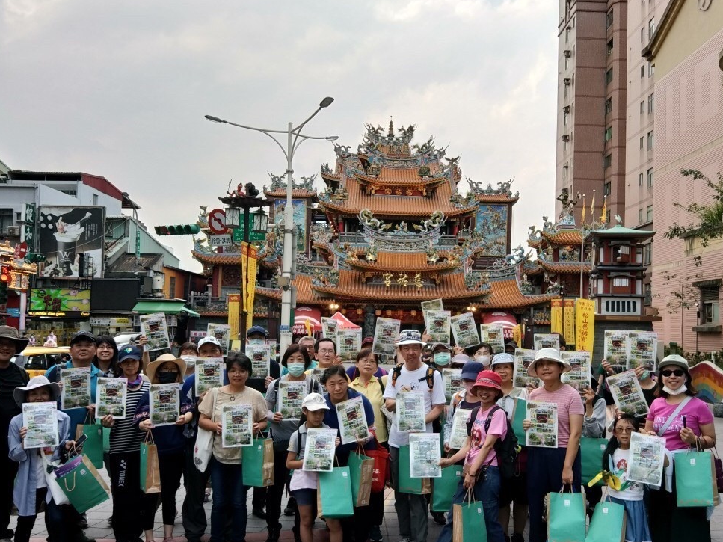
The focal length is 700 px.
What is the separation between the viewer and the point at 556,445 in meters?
5.62

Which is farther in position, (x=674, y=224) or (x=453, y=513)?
(x=674, y=224)

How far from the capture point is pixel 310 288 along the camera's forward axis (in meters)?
38.8

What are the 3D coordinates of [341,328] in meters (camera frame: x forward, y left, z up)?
(9.55, 0.27, -0.78)

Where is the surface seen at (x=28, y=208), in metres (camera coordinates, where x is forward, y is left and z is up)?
(44.69, 20.60, 3.86)

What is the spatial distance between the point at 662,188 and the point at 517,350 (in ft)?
84.8

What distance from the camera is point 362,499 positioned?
19.5 feet

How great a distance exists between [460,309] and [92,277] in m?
23.1

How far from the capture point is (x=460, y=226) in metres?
42.5

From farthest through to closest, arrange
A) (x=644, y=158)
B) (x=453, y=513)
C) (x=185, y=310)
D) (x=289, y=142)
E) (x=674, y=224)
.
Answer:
(x=644, y=158) > (x=185, y=310) > (x=674, y=224) > (x=289, y=142) > (x=453, y=513)

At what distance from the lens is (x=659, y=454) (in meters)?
5.10

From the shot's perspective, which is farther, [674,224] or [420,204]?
[420,204]

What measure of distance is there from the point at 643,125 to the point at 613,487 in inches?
1796

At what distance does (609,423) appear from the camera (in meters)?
6.66

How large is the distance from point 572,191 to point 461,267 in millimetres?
22275

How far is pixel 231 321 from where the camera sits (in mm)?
29939

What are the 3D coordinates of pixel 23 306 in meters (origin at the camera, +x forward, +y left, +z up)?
(34.49, 16.22, -1.71)

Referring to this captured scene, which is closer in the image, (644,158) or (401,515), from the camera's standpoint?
(401,515)

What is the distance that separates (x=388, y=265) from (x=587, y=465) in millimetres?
31289

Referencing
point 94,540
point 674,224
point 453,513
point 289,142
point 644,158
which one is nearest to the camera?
point 453,513

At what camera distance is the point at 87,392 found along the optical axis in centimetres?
657

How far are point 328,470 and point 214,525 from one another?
1.27m

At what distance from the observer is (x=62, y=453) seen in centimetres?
601
